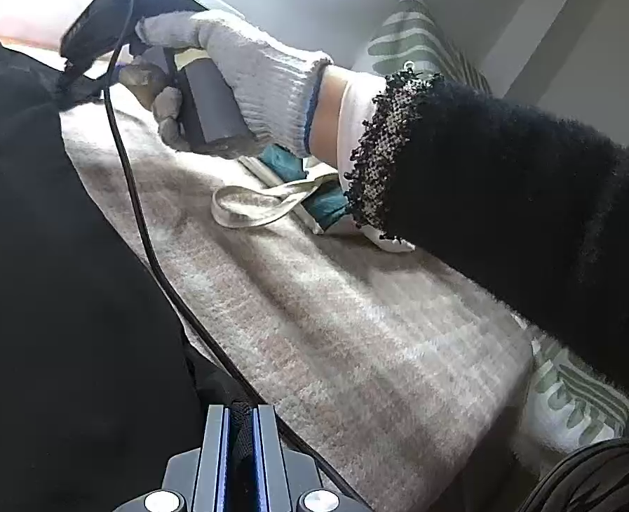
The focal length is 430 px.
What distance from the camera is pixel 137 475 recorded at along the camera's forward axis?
11.5 cm

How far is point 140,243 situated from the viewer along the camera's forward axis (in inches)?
8.55

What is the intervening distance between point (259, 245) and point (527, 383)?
479mm

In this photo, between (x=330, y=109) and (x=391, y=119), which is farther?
(x=330, y=109)

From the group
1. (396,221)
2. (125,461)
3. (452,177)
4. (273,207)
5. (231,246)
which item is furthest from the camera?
(273,207)

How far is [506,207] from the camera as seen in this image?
7.32 inches

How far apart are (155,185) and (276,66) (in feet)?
0.380

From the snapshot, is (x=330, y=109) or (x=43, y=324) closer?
(x=43, y=324)

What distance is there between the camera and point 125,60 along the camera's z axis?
0.302 m

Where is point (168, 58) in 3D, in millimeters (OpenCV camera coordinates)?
(-94, -139, 263)

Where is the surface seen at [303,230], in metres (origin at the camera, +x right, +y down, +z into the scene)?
(-0.009, -0.021, 0.362)

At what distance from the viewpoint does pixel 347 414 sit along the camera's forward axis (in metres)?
0.207

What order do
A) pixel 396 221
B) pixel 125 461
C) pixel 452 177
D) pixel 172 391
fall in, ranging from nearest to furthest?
pixel 125 461 < pixel 172 391 < pixel 452 177 < pixel 396 221

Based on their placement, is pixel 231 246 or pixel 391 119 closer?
pixel 391 119

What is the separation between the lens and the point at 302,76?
233 mm

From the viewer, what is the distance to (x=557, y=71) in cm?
117.0

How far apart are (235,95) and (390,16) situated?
80.0 cm

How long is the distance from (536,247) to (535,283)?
17mm

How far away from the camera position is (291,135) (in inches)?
9.92

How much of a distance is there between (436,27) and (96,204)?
36.79 inches

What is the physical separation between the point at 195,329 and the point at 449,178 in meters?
0.139

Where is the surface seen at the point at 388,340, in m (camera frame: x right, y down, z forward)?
(0.053, 0.058, 0.299)

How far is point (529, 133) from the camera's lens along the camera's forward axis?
0.180 m
